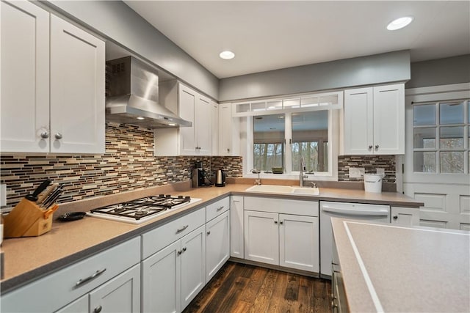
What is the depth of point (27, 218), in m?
1.057
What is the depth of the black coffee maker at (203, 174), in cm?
285.9
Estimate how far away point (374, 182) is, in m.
2.309
